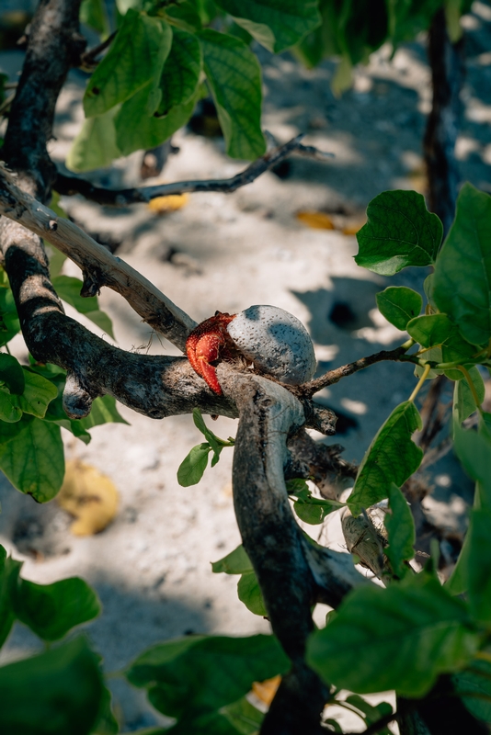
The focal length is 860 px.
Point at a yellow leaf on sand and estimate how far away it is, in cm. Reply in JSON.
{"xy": [87, 498], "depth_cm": 73.9}
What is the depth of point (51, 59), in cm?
59.5
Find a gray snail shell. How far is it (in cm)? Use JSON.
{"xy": [275, 343], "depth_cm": 44.6}
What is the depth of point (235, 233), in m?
0.978
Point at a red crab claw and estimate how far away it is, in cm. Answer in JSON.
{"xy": [209, 347], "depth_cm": 44.3}
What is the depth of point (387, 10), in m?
0.802
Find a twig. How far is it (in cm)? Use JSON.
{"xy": [187, 185], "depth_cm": 63.5}
